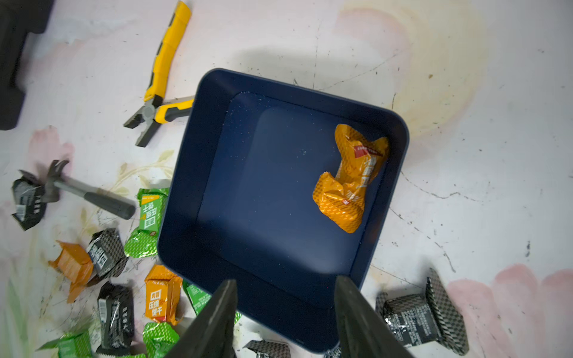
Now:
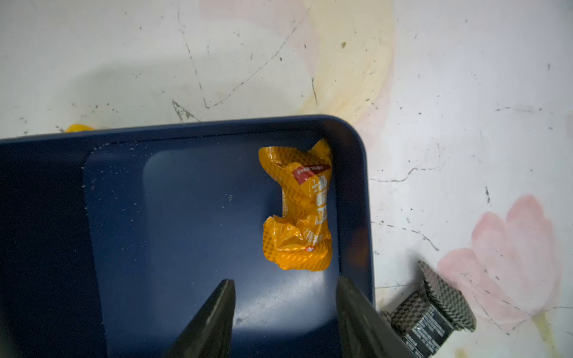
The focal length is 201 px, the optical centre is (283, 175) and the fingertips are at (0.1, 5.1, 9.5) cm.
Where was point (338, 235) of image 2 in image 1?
[370, 212]
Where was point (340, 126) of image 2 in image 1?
[397, 122]
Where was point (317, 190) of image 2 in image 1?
[367, 165]
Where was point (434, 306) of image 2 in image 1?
[429, 307]
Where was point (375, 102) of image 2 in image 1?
[441, 127]
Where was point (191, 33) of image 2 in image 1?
[322, 40]
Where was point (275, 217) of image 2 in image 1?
[330, 174]
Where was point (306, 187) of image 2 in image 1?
[359, 162]
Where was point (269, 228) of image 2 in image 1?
[323, 178]
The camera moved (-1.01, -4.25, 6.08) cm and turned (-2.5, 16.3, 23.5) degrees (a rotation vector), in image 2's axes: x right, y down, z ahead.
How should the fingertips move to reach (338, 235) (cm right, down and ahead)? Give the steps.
In image 1: (370, 212)
Lens distortion: small
With the camera's turn undone = (370, 212) rotated by (2.5, -16.3, -23.5) degrees = (314, 177)
Parallax in y = 177 - 235 = -58 px
Pixels from centre = 177 - 175 = 2 px
Depth = (focal length · move down - pixels from centre · move ahead) / parallax = (201 · (-4.25) - 2 · 6.08) / (-58) = (-854.25 - 12.16) / (-58) = -866.41 / (-58) = 14.9 cm
Right of the camera ≈ 4.1 cm
Down from the camera ≈ 4.1 cm
From the fingertips = (right, down, depth) - fingertips = (4.1, 4.1, 14.9) - (0.1, 5.1, 9.5) = (4.0, -1.0, 5.4) cm
Between the fingers? no
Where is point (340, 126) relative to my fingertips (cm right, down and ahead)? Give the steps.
In image 1: (397, 122)
Lens distortion: small
With the camera's turn undone = (397, 122) rotated by (2.5, -16.3, -23.5) degrees = (304, 91)
Parallax in x = 304 - 340 = -36 px
Pixels from centre = 304 - 283 = 21 px
Depth = (focal length · move right - pixels from centre · move ahead) / parallax = (201 · (-1.01) - 21 · 6.08) / (-36) = (-203.01 - 127.68) / (-36) = -330.69 / (-36) = 9.2 cm
Right of the camera = (x - centre x) · depth / focal length = (340 - 283) · 9.2 / 201 = 2.6 cm
Down from the camera = (y - centre y) · depth / focal length = (126 - 175) · 9.2 / 201 = -2.2 cm
From the fingertips = (right, down, depth) - fingertips = (2.6, -2.2, 9.2) - (0.1, 5.1, 9.5) = (2.5, -7.3, -0.3) cm
Between the fingers? no
